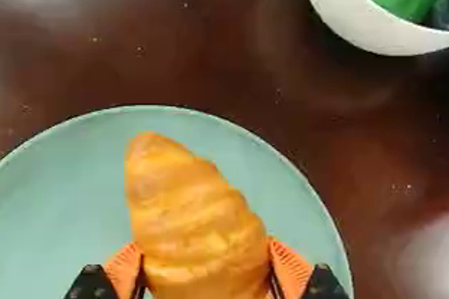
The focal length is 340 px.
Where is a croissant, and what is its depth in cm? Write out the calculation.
Position in the image: (200, 249)
Edge pixels: (145, 278), (261, 220)
Size in pixels = sqrt((261 - 145)^2 + (278 - 220)^2) = 130 px
Physical size ≈ 6.3 cm
Depth = focal length * physical size / size in pixels = 340 * 6.3 / 130 = 16.5 cm
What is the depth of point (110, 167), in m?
0.23
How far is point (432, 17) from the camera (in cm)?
21.9
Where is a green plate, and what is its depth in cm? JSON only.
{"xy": [6, 270], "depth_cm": 20.7}
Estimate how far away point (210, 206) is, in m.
0.16
